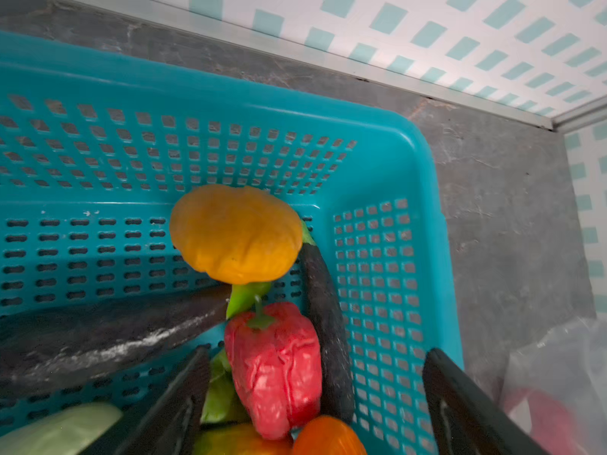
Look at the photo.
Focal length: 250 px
The red pepper located at x=273, y=366 lies at a distance from point x=121, y=295 of about 12 cm.
distance from point x=192, y=31 to the basket located at x=400, y=130 is roughly 22 cm
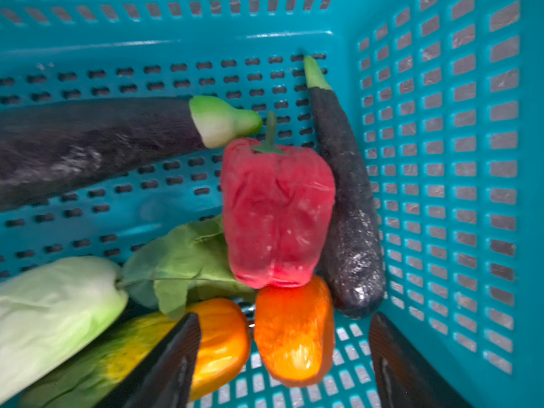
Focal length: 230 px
The green leaf located at x=182, y=265 lies at a distance from the white-green cabbage located at x=23, y=318 of about 7 cm.
distance from the long dark eggplant located at x=58, y=151 to the small dark eggplant located at x=348, y=219 is roughly 15 cm
